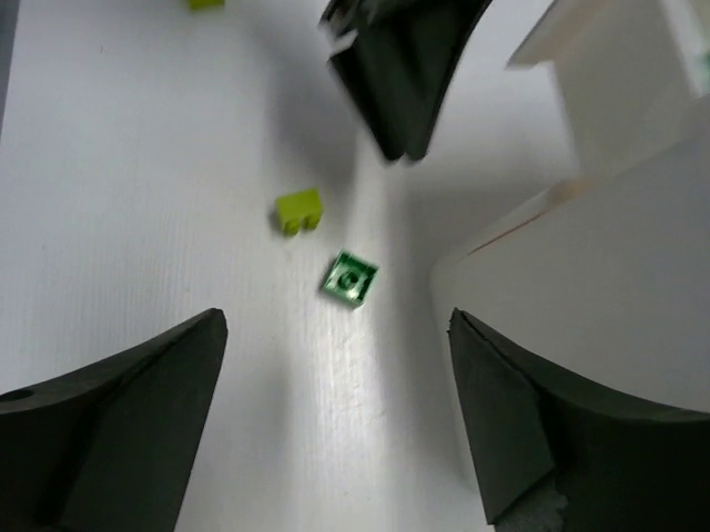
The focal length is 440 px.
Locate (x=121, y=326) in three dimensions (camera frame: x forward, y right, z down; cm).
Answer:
(30.1, -16.3, 3.8)

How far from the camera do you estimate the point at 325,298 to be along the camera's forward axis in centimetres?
33.6

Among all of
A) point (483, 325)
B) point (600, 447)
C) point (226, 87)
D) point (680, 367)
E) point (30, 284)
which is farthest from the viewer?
point (226, 87)

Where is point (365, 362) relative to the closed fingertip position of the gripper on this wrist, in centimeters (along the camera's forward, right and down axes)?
(18.2, 1.4, 5.2)

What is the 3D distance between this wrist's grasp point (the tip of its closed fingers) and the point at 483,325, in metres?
0.048

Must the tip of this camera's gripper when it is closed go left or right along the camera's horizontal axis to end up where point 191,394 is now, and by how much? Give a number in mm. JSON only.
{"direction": "left", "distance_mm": 40}

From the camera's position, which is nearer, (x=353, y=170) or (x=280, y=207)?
(x=280, y=207)

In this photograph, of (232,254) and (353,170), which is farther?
(353,170)

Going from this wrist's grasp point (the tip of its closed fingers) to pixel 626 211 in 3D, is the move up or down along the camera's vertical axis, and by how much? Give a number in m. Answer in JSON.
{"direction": "up", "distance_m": 0.040}

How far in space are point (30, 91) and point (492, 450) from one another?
39.4 centimetres

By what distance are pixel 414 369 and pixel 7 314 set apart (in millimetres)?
288

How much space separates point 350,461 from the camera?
12.35 inches

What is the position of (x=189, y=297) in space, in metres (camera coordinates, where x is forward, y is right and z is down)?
(0.315, -0.121, 0.018)

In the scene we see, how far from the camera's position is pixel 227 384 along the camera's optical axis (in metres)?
0.308

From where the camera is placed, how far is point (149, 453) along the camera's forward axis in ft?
0.318

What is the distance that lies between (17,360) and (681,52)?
389 mm

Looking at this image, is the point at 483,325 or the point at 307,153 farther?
the point at 307,153

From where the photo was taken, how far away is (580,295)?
194 millimetres

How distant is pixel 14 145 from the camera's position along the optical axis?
312mm

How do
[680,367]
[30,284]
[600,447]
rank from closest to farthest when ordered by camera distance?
[600,447] < [680,367] < [30,284]

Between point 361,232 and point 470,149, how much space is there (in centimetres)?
13.4

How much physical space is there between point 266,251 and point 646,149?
0.814ft

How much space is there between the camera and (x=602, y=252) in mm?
179

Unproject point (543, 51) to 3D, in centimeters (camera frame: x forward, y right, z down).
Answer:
(21.6, 9.4, -11.1)

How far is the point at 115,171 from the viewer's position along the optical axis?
0.323m

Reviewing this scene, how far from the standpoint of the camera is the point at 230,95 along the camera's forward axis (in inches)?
13.97

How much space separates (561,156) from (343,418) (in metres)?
0.315
